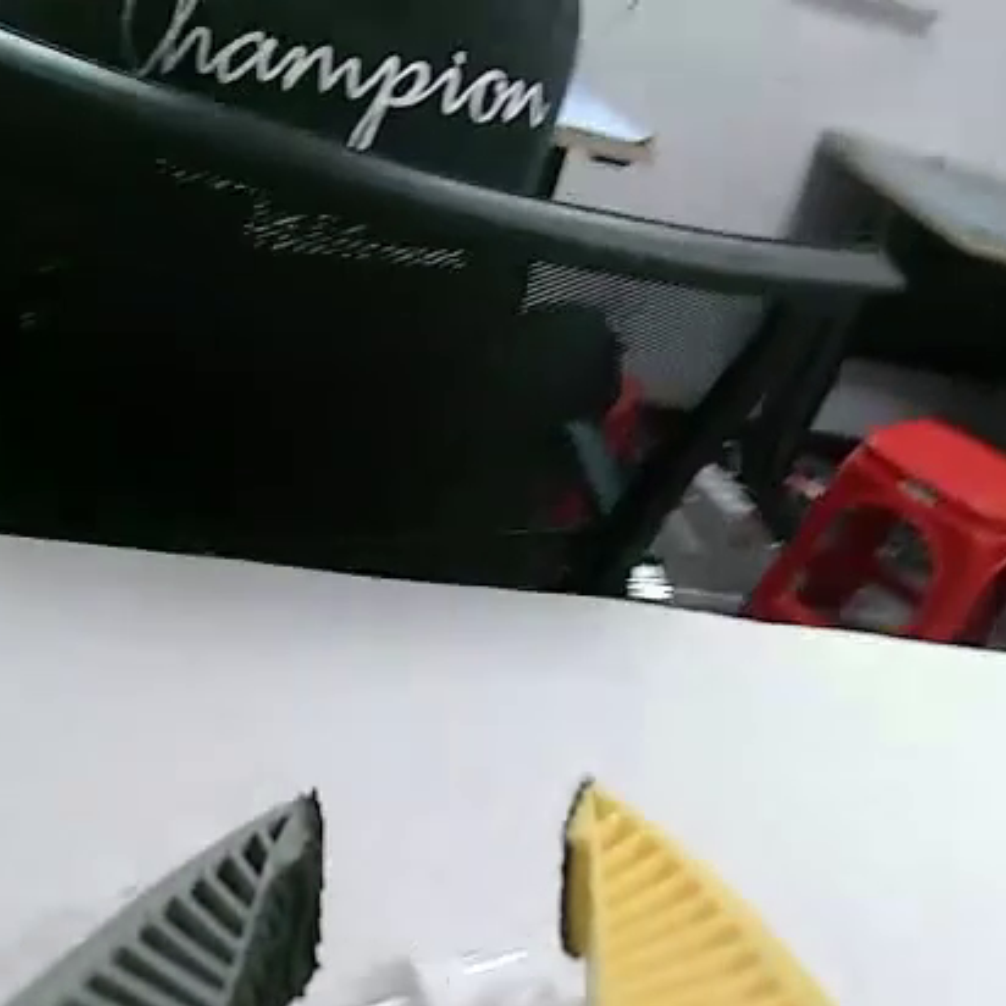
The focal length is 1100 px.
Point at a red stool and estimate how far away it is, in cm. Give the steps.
Position in the image: (911, 513)
Edges: (818, 494), (995, 611)
Apparent size = sqrt((995 - 818)^2 + (611 - 494)^2) = 212 px
Physical size ≈ 31.0 cm
Distance from the camera = focal length * physical size / apparent size = 1100 * 31.0 / 212 = 160.8 cm
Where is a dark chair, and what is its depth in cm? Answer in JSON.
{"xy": [311, 269], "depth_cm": 51.2}
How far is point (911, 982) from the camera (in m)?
0.41
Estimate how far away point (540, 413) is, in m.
0.61
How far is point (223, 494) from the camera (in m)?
0.64
